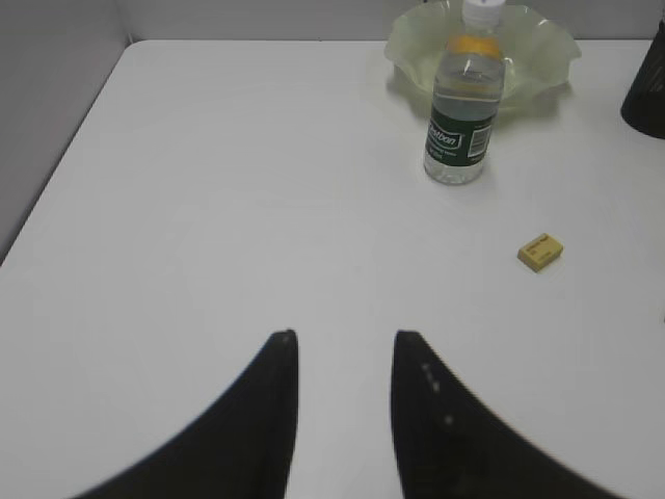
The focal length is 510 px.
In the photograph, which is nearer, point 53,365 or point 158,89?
point 53,365

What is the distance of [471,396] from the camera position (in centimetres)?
8.9

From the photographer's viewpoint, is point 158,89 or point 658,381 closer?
point 658,381

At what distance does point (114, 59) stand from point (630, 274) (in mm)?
621

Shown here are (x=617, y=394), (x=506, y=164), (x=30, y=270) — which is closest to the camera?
(x=617, y=394)

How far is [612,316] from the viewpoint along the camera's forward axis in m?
0.401

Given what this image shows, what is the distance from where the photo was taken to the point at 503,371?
14.60 inches

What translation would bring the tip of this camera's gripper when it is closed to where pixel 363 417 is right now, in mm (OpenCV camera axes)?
(19, 95, 229)

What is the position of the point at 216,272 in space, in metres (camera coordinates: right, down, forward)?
(-0.098, 0.035, 0.433)

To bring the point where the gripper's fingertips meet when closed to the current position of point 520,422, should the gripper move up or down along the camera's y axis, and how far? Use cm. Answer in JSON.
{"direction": "down", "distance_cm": 9.7}

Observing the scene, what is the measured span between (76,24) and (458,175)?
1.437ft

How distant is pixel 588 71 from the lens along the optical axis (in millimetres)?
634

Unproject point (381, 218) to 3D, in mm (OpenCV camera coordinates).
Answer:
(46, -12, 473)

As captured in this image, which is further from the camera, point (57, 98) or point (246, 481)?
point (57, 98)

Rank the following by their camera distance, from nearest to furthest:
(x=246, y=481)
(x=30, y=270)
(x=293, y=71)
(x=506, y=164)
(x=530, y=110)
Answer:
(x=246, y=481)
(x=30, y=270)
(x=506, y=164)
(x=530, y=110)
(x=293, y=71)

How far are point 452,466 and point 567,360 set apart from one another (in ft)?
1.151

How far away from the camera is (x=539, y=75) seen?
0.600m

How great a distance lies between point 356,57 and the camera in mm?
661

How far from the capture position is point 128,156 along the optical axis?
0.534 metres

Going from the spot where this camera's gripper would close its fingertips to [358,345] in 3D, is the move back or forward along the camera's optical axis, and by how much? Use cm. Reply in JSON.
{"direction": "forward", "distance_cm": 26.5}

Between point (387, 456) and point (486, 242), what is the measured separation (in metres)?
0.207

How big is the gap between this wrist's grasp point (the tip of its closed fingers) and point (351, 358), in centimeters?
26.6

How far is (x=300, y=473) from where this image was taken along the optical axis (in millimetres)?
326

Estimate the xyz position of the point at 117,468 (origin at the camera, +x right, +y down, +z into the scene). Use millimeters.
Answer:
(-137, 151, 329)

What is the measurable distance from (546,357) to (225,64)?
50.3 cm

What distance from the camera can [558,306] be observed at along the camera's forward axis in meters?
0.408

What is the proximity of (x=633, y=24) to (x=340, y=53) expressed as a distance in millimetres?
385
